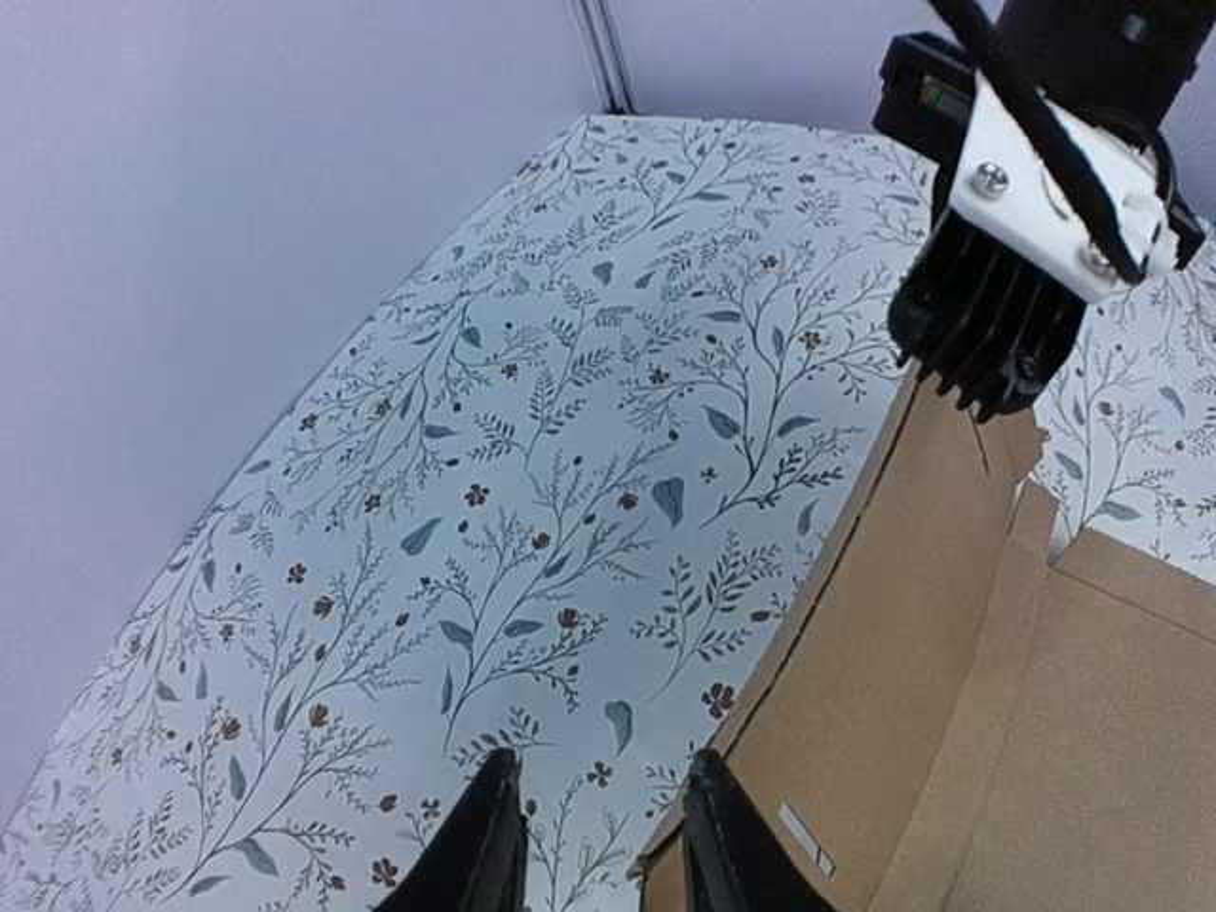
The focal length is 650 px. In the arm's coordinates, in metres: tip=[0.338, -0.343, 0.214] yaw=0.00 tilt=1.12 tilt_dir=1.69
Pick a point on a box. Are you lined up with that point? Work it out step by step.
Box: pixel (969, 726)
Where the gripper would land if it went straight down: (715, 843)
Offset right in the image: about 0.119 m
Offset up in the image: about 0.033 m
Image right, in the arm's axes = (cos(yaw), sin(yaw)) = (cos(0.00), sin(0.00)) = (1.000, 0.000)
Image up, in the arm's axes = (-sin(yaw), cos(yaw)) = (0.000, 1.000)
Move = offset right * image right + offset up * image up = 0.119 * (1.000, 0.000) + 0.033 * (0.000, 1.000) = (0.119, 0.033) m
Goal = tip + move = (0.338, -0.343) + (0.119, 0.033) = (0.457, -0.310) m
Distance to move = sqrt(0.119^2 + 0.033^2) = 0.123 m
Lined up (within 0.02 m)? 0.123 >= 0.02, so no
